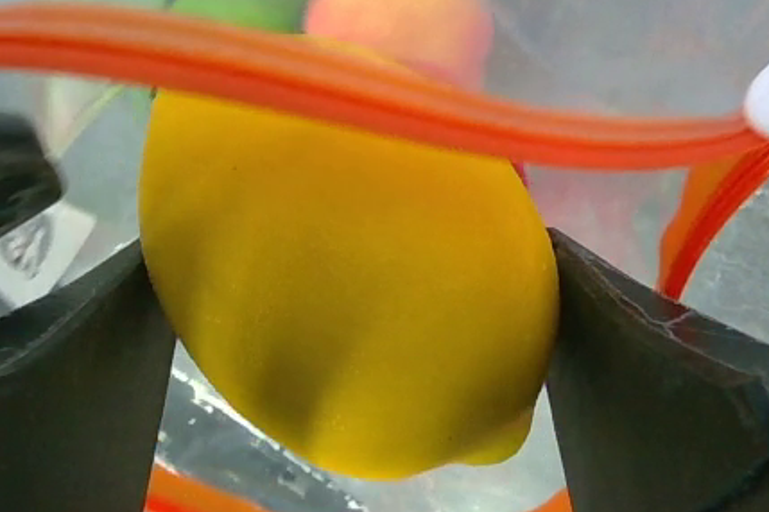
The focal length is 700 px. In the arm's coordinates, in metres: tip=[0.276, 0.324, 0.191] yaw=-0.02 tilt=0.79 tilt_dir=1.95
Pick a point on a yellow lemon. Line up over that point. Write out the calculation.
Yellow lemon: at (355, 281)
Spot straight below the gripper: (356, 236)
Error right in the image ~ 0.016 m
Error up in the image ~ 0.006 m (as if seen from straight overhead; perspective puts the point's pixel below the landing spot)
Image right, in the arm's axes = (cos(yaw), sin(yaw)) = (cos(-0.02), sin(-0.02)) = (1.000, -0.020)
Image up, in the arm's axes = (-sin(yaw), cos(yaw)) = (0.020, 1.000)
Move = error right * image right + error up * image up = 0.016 * (1.000, -0.020) + 0.006 * (0.020, 1.000) = (0.016, 0.006) m
Target = tip + move = (0.276, 0.324) + (0.016, 0.006) = (0.292, 0.330) m
Length of the move = sqrt(0.016**2 + 0.006**2) = 0.017 m
Lined up before moving (within 0.02 m)? 0.017 < 0.02, so yes
